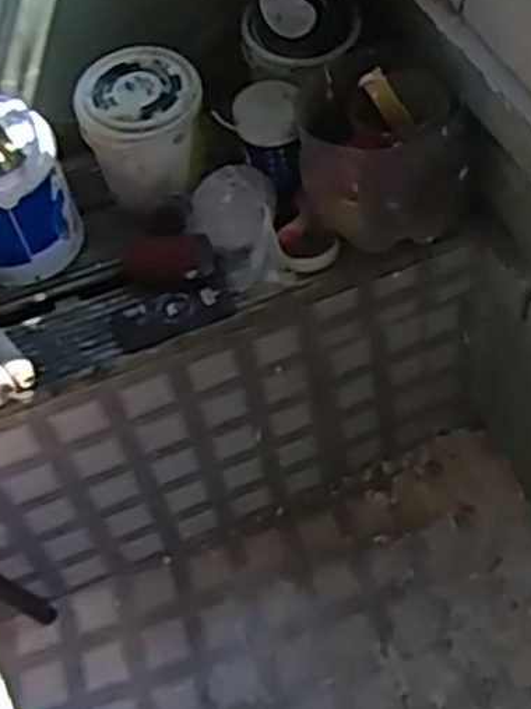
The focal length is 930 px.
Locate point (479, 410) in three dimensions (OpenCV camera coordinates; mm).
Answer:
(410, 106, 1755)

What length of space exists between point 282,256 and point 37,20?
0.49m

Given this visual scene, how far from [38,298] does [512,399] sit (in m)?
0.87

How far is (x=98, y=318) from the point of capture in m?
1.35

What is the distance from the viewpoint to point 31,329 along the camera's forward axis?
1352mm

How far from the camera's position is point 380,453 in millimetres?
1756

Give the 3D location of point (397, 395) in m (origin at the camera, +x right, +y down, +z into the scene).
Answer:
(0.233, 0.070, 1.628)

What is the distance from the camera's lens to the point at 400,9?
1287 millimetres

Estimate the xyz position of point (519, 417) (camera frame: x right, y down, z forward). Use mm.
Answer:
(474, 117, 1708)

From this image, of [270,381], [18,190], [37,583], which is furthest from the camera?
[37,583]

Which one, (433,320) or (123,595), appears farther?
(123,595)

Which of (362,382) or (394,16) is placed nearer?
(394,16)

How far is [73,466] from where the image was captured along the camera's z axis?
4.648 ft

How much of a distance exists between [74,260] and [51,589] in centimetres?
57.0

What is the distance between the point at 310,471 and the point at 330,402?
0.19m

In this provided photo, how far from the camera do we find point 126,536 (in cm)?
160.7

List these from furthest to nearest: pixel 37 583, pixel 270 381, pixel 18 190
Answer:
pixel 37 583 → pixel 270 381 → pixel 18 190

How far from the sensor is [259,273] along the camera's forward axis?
4.358 ft

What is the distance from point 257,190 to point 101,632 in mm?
792

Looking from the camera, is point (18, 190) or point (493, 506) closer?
point (18, 190)

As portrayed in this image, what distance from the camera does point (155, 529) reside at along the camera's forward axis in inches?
64.00

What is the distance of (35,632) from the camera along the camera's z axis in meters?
1.62

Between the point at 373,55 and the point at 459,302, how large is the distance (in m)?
0.43
